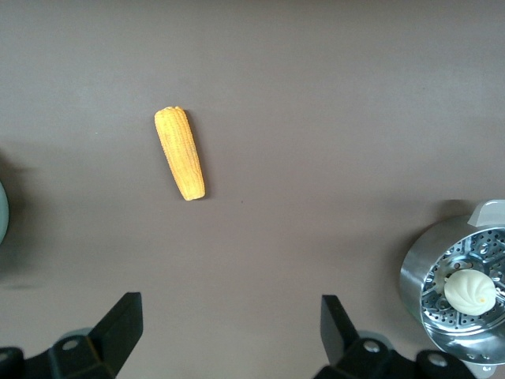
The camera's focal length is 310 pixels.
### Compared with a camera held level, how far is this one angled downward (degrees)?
80

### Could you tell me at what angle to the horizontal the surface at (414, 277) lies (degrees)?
89

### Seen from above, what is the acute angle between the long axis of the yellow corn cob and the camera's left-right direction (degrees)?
75

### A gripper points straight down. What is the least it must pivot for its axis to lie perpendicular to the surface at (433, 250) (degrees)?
89

